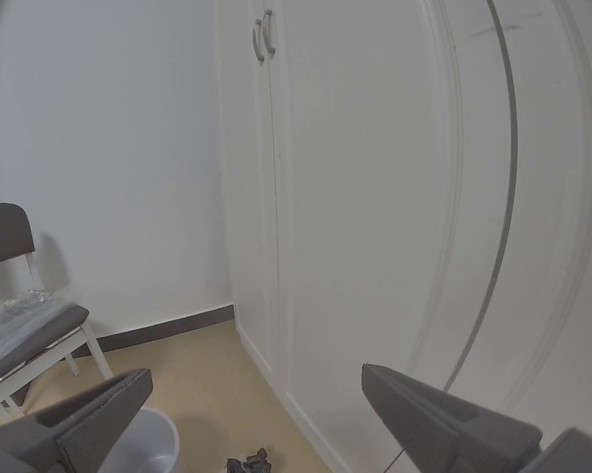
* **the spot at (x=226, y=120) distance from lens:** 66.0 cm.
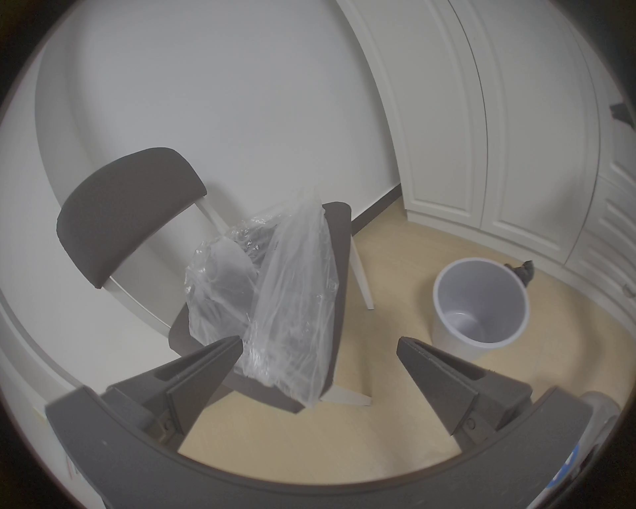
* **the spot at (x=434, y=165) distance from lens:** 56.4 cm.
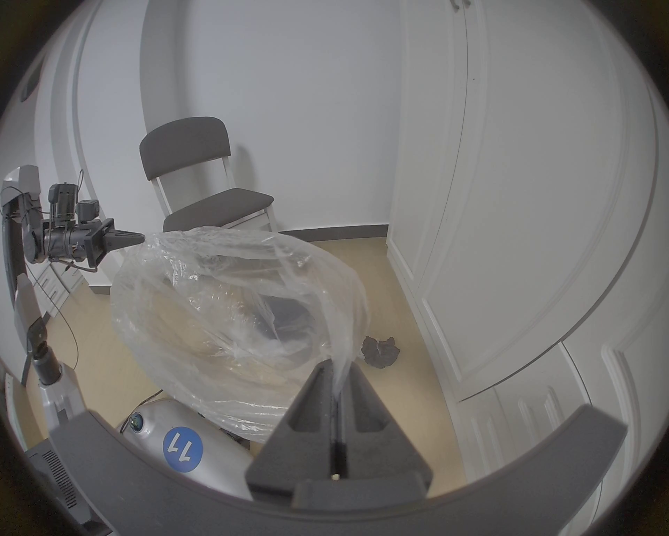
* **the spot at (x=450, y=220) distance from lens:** 41.5 cm.
